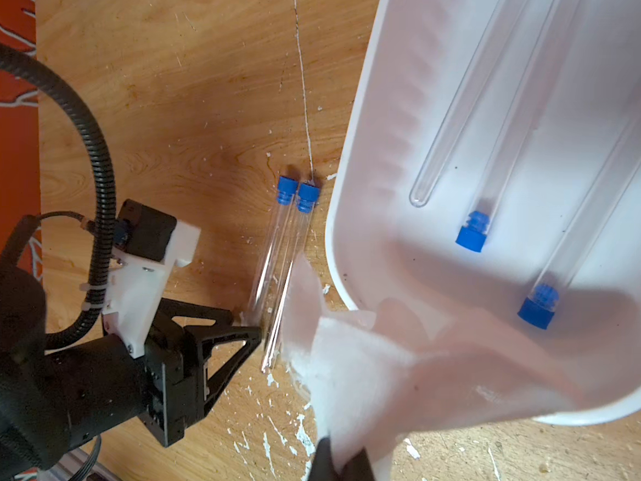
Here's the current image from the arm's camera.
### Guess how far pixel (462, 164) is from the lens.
22.7 cm

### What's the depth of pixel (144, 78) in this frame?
44.8 cm

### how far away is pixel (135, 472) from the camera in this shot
47.9 cm

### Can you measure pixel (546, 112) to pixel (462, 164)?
5.1 cm

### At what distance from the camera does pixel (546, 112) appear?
20.0 cm

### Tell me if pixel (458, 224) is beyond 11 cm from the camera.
Yes

